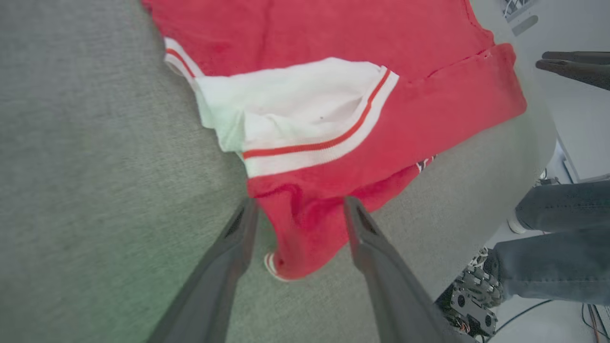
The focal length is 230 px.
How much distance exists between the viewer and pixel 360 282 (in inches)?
5.84

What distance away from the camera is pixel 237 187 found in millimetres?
136

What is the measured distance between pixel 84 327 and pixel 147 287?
30 millimetres

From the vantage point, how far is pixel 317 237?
135mm

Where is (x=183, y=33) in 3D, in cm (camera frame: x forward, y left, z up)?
(14.1, 7.3, 7.9)

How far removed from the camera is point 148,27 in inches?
5.81

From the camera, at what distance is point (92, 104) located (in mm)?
125

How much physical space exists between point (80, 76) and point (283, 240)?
148 mm

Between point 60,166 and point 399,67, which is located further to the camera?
point 399,67

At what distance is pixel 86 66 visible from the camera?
12.9 centimetres

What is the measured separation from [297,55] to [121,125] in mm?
120

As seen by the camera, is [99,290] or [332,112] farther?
[332,112]

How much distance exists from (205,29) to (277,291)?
0.541 feet

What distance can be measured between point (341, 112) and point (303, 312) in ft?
0.43

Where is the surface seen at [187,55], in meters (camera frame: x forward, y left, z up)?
(0.139, 0.070, 0.064)

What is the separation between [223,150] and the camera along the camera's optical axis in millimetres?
138

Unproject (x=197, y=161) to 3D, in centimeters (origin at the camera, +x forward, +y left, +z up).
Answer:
(13.3, 6.1, 0.0)

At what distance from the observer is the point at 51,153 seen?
0.11m

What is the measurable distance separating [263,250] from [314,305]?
0.149 feet

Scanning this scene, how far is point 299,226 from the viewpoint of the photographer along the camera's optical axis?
13.5 cm
